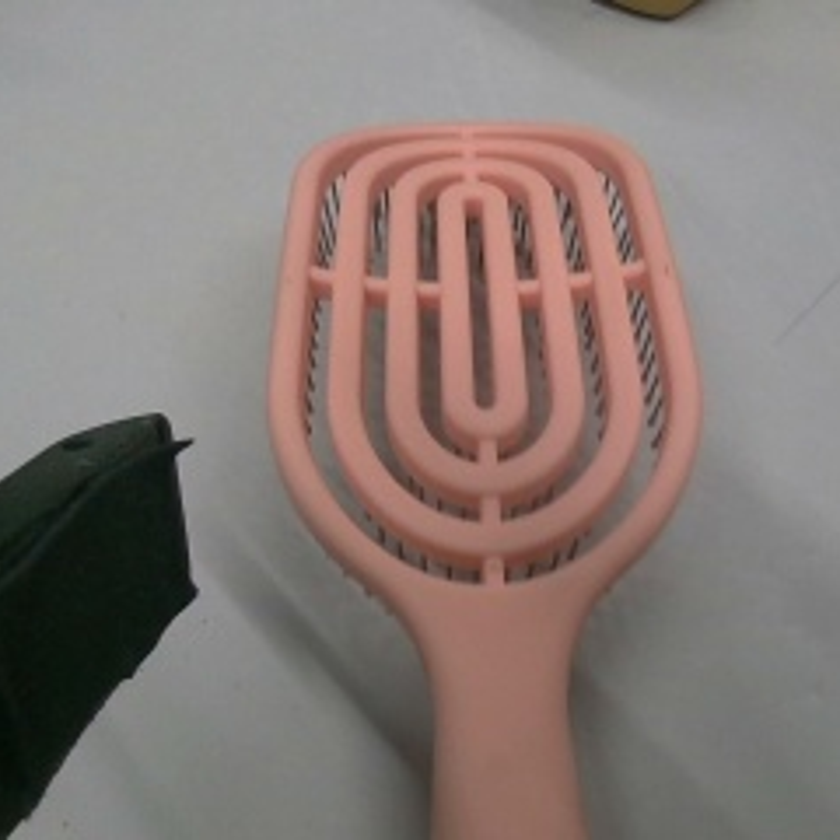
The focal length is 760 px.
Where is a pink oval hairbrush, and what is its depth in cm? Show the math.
Location: (484, 400)
Edges: (285, 481), (684, 481)
Span in pixels = 684 - 285 = 399 px
Real span ~ 6.5 cm
Distance = focal length * real span / span in pixels = 760 * 6.5 / 399 = 12.4 cm
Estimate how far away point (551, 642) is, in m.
0.115
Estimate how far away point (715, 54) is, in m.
0.244
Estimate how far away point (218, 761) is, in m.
0.127
